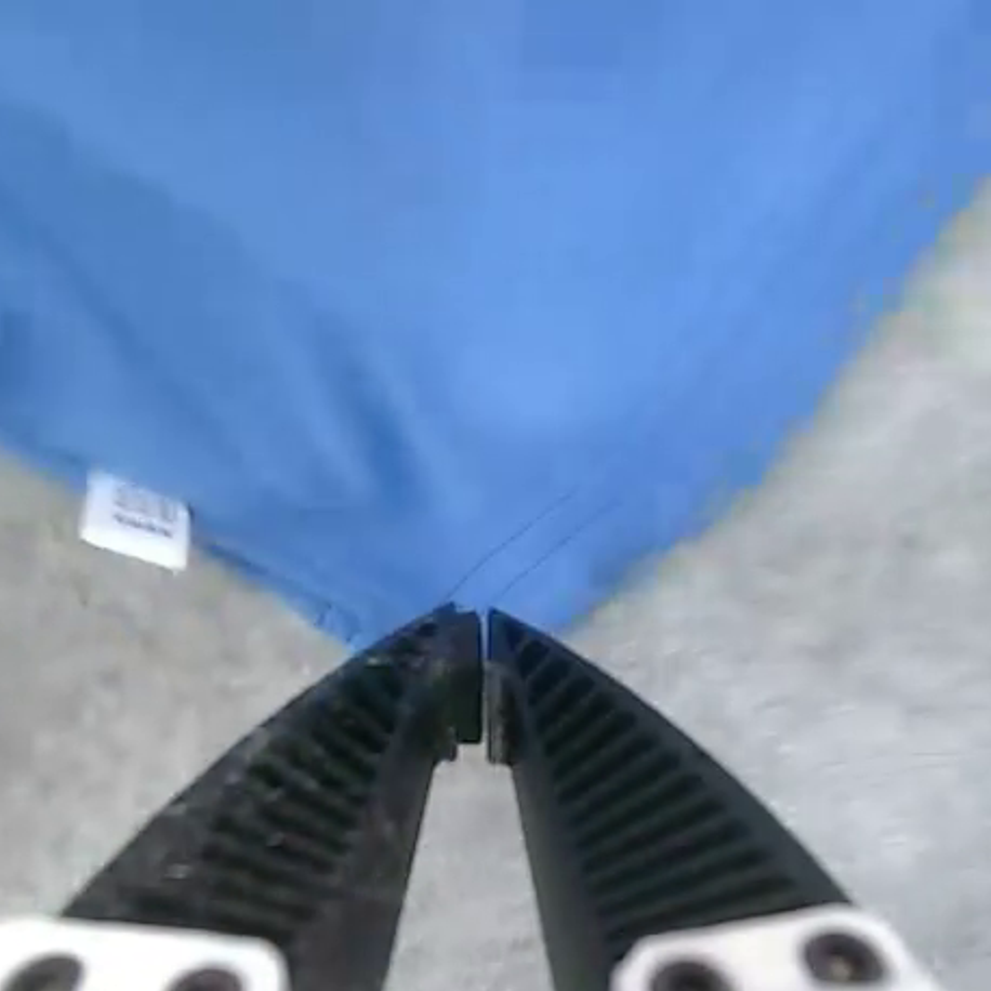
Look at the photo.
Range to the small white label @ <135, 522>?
18 centimetres
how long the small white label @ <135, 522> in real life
2 centimetres
